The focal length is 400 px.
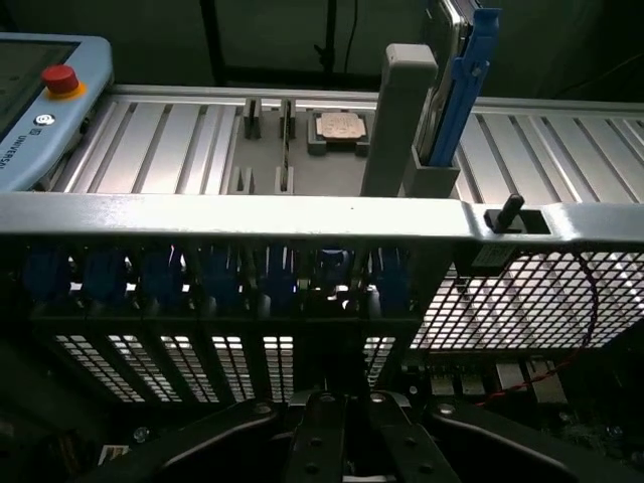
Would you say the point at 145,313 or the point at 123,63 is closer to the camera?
the point at 145,313

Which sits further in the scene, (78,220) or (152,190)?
(152,190)

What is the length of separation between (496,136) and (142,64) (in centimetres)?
152.8

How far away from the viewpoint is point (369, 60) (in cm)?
153.2

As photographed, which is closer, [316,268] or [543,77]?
[316,268]

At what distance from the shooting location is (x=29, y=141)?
34.4 cm

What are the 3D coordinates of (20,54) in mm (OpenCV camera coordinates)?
(-339, -217, 443)

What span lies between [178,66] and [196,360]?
1.646 m

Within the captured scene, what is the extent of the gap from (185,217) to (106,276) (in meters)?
0.045

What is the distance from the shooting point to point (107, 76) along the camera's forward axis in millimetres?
434

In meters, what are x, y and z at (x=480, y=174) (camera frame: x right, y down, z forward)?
(0.162, -0.073, 0.401)

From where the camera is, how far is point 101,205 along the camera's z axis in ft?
0.389

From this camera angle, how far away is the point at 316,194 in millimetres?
363

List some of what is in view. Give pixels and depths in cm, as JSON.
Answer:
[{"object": "teach pendant", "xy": [40, 100], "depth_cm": 38.2}]

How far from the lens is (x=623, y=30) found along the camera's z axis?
4.383 feet

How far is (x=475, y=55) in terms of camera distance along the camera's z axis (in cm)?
26.2

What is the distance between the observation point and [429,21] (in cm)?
32.1

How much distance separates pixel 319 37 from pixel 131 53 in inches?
28.36
